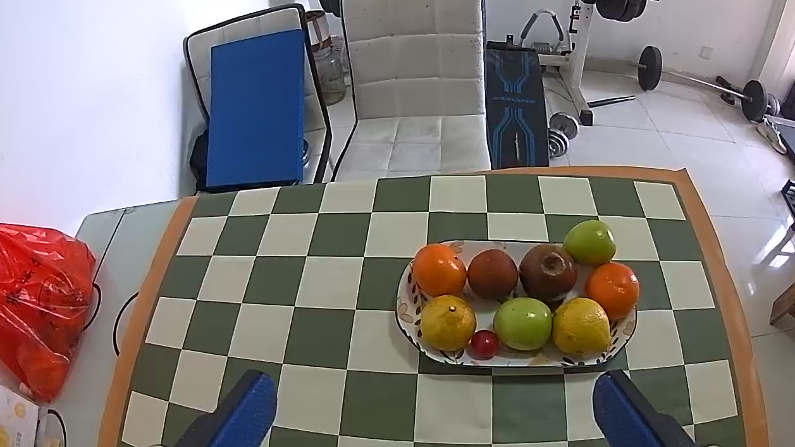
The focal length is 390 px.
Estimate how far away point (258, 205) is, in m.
0.558
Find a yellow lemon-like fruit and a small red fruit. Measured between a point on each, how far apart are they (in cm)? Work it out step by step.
Yellow lemon-like fruit: at (582, 330), depth ≈ 35.7 cm
Small red fruit: at (484, 344), depth ≈ 38.4 cm
Offset in the image plane ≈ 9.6 cm
Depth offset = 38.4 - 35.7 = 2.7 cm
Total distance = √(offset in the image plane² + depth offset²) = √(9.6² + 2.7²) = 10.0 cm
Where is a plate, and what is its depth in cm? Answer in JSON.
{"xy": [547, 359], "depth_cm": 38.5}
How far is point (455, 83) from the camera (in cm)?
104.6
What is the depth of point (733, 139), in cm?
172.5
